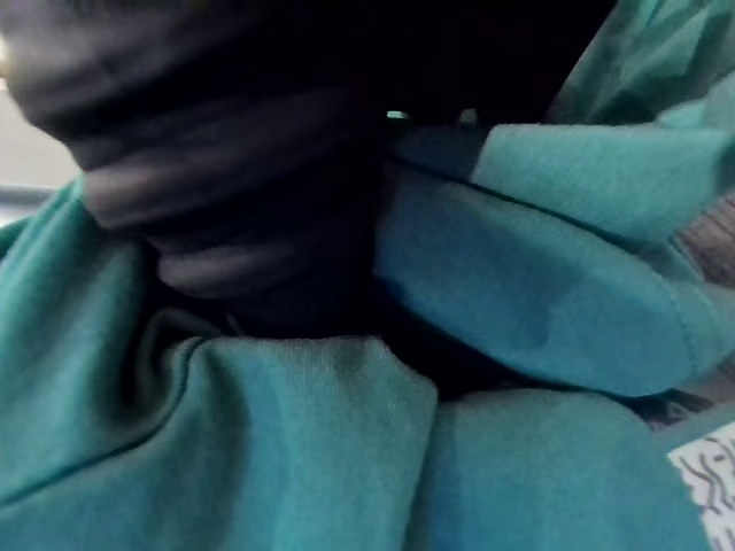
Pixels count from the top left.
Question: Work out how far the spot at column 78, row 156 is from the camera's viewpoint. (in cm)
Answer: 5.6 cm.

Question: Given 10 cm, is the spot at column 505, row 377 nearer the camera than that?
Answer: Yep.

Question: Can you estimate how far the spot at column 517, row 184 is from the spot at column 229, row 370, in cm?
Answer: 6.2 cm.

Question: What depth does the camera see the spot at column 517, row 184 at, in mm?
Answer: 63 mm.

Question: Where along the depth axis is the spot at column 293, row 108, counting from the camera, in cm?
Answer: 5.6 cm.

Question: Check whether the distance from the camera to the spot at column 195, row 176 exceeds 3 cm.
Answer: Yep.

